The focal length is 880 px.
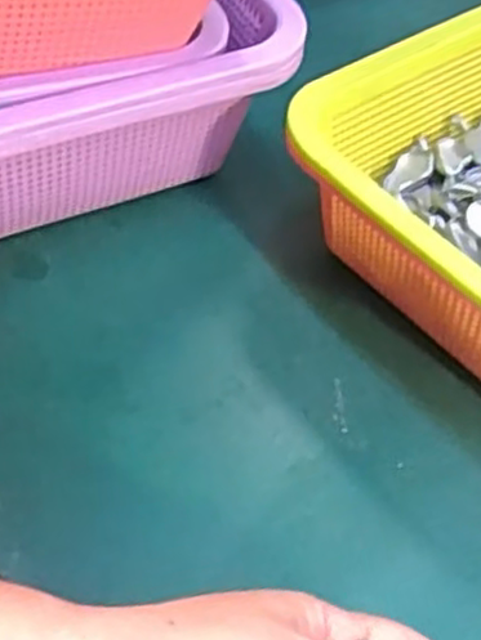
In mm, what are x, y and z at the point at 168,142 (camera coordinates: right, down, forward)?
(-32, -80, 391)

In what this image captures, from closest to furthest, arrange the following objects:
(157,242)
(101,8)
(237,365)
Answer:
(101,8) → (237,365) → (157,242)

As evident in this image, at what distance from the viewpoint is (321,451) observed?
0.355 m

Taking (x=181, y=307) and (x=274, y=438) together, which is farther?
(x=181, y=307)

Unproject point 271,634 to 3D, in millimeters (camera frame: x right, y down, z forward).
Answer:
(8, 80, 224)

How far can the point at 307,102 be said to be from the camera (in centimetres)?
37.7

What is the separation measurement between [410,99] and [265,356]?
0.145 m

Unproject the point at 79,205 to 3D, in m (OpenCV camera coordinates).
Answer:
(-0.076, -0.054, 0.414)

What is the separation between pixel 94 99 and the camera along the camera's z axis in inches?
13.59

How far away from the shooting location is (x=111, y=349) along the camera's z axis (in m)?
0.375

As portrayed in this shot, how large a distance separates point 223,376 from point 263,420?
0.085 feet

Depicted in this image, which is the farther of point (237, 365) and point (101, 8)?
point (237, 365)

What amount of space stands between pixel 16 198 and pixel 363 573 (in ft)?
0.692

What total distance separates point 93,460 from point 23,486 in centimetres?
2.8

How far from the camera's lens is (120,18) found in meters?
0.346

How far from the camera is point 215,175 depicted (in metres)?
0.449

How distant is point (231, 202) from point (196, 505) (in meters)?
0.169

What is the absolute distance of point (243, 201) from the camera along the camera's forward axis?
17.40 inches

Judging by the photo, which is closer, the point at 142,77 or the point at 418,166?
the point at 142,77

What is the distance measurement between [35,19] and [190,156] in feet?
0.364

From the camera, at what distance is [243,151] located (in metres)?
0.463

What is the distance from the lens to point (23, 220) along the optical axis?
403 millimetres

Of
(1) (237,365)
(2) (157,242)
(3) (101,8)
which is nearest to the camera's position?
(3) (101,8)
